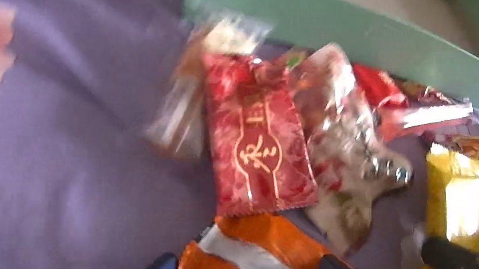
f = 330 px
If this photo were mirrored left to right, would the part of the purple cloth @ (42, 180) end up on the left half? No.
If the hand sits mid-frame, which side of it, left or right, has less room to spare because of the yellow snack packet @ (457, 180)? Right.
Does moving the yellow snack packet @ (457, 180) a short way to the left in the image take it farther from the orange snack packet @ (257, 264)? No.
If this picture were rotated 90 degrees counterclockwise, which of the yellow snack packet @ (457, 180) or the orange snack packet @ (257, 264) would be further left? The yellow snack packet.
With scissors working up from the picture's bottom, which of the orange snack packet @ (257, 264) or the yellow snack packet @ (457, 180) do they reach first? The orange snack packet.
